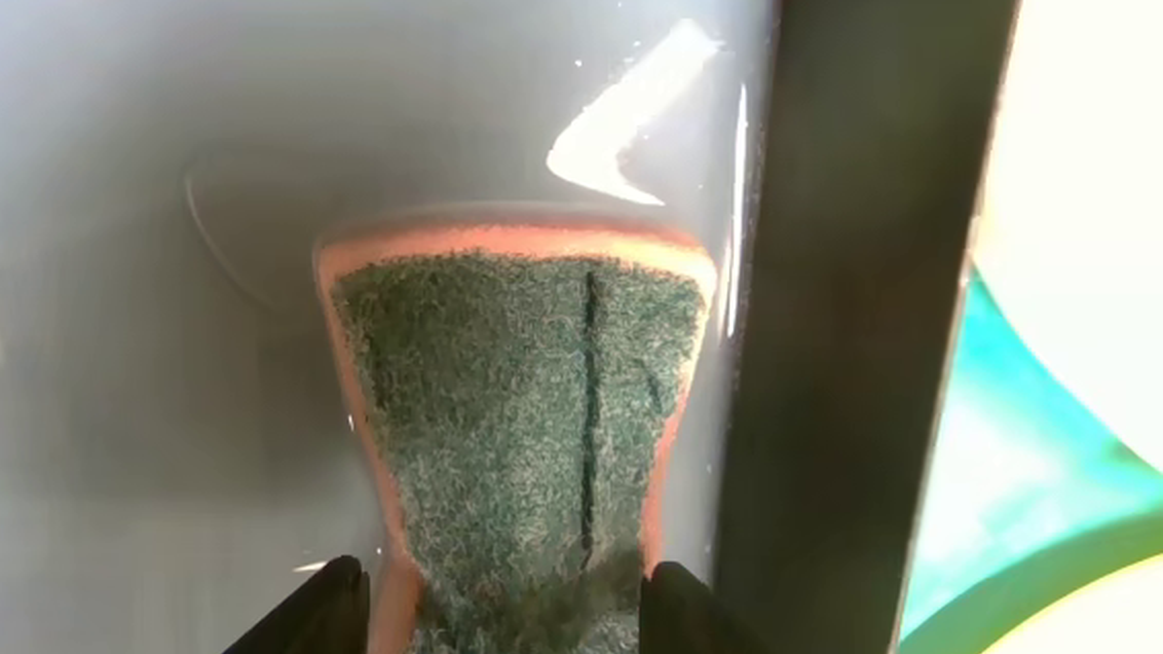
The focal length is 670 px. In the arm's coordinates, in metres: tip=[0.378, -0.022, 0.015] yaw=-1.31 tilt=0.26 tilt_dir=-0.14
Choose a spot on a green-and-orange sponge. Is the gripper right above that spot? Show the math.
Green-and-orange sponge: pixel (516, 418)
Spot straight below the gripper: (501, 593)
Gap right in the picture ≈ 0.000 m
Gap up in the picture ≈ 0.029 m
Picture right, in the arm's axes = (cos(yaw), sin(yaw)) = (cos(-1.31), sin(-1.31)) = (0.258, -0.966)
Picture up, in the arm's axes = (-sin(yaw), cos(yaw)) = (0.966, 0.258)
Move = gap right × picture right + gap up × picture up = 0.000 × (0.258, -0.966) + 0.029 × (0.966, 0.258) = (0.028, 0.007) m
Target = tip + move = (0.378, -0.022) + (0.028, 0.007) = (0.406, -0.015) m
Distance to move = √(0.028² + 0.007²) = 0.029 m
Lined up (within 0.02 m)? 0.029 ≥ 0.02, so no
